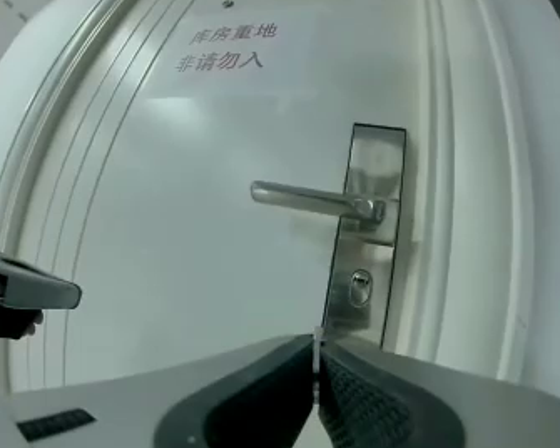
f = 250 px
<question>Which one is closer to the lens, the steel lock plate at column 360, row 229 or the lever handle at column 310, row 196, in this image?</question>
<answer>the lever handle</answer>
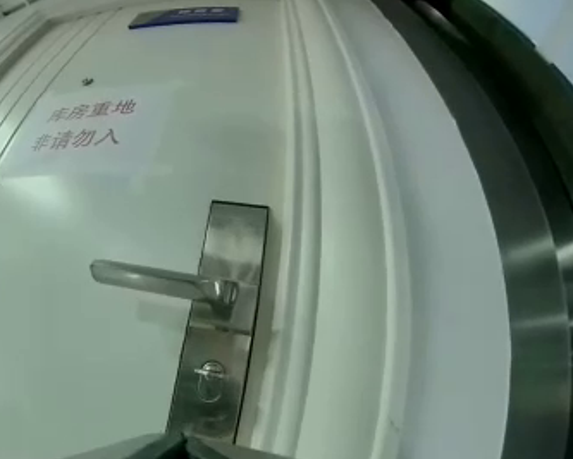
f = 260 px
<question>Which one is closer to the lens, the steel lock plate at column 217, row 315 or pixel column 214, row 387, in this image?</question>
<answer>pixel column 214, row 387</answer>
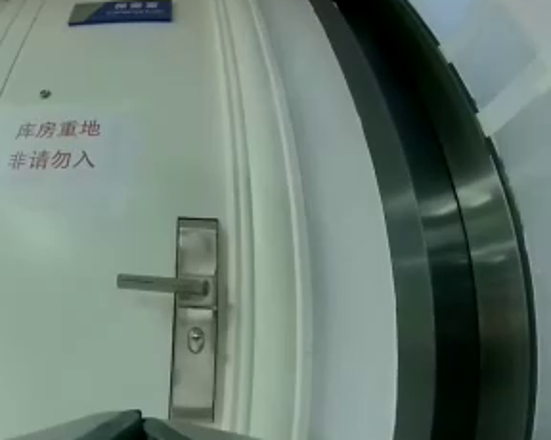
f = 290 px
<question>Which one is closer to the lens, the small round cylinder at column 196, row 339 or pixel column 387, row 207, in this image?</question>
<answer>the small round cylinder at column 196, row 339</answer>
